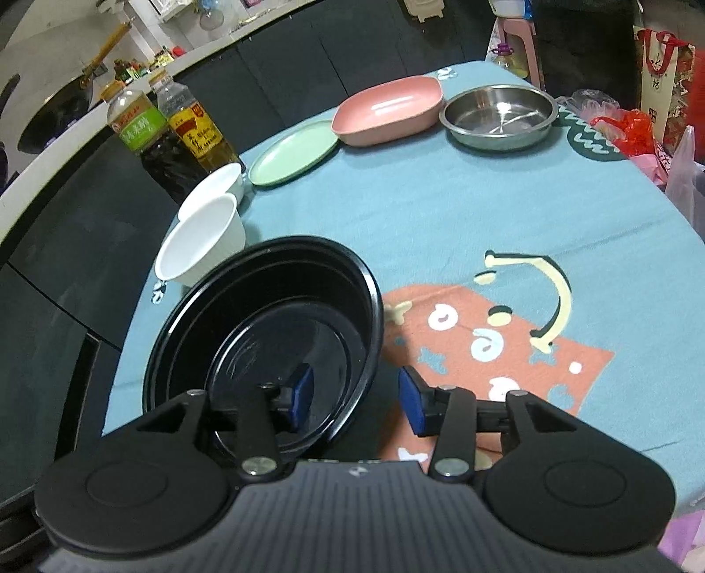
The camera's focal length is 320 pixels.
Q1. The spot at (540,417) and the spot at (157,479): which is further from the camera?
A1. The spot at (540,417).

Q2. Distance, the spot at (157,479) to the spot at (489,158)? Roughly is fine.
A2. 31 cm.

Q3. From the viewpoint of this shot, is the spot at (349,234) under 20 cm away?
A3. No.

Q4. How far back from the lens is the spot at (345,16)? Roughly is fine.
A4. 116 cm.

Q5. Is the spot at (489,158) less than 60 cm from the camera?
A5. Yes.

Q6. Camera distance of the spot at (631,289)? Roughly is fine.
A6. 14 cm.

Q7. The spot at (585,104): less than 31 cm from camera?
A7. No.

